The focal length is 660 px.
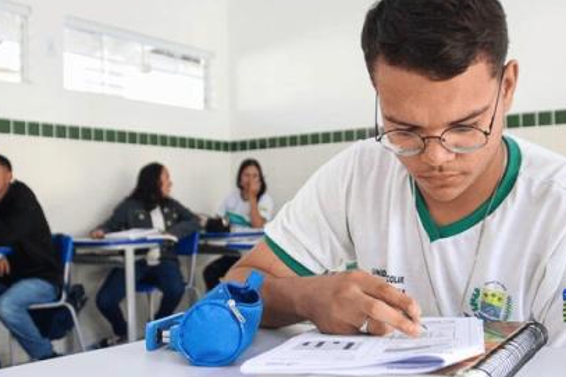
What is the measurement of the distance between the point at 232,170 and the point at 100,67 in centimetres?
170

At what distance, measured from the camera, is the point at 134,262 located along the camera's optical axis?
4.47 m

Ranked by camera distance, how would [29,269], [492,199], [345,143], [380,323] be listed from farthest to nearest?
1. [345,143]
2. [29,269]
3. [492,199]
4. [380,323]

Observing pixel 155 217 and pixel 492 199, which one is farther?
pixel 155 217

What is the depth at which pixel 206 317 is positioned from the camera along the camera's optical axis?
2.78 feet

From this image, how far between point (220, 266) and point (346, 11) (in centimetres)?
249

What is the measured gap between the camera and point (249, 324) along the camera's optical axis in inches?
35.2

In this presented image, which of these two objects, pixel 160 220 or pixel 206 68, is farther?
pixel 206 68

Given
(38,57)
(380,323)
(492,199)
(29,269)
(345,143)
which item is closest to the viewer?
(380,323)

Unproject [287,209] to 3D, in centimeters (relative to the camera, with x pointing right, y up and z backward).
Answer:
(1, -4, -136)

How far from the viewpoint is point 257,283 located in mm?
1066

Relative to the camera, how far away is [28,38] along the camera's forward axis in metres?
4.75

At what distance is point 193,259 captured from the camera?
4.86 m

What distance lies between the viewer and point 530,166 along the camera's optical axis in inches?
44.0

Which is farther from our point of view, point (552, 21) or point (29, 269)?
point (552, 21)

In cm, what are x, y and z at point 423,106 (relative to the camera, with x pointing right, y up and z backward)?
(20, 12, -94)

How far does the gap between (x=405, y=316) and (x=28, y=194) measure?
3.61 metres

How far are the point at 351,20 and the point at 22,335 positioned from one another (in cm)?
375

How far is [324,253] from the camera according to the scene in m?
1.33

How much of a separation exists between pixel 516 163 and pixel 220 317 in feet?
1.95

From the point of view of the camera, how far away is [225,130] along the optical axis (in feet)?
21.4

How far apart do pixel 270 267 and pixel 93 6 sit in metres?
4.49

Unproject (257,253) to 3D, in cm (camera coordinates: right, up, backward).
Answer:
(-5, -13, -129)
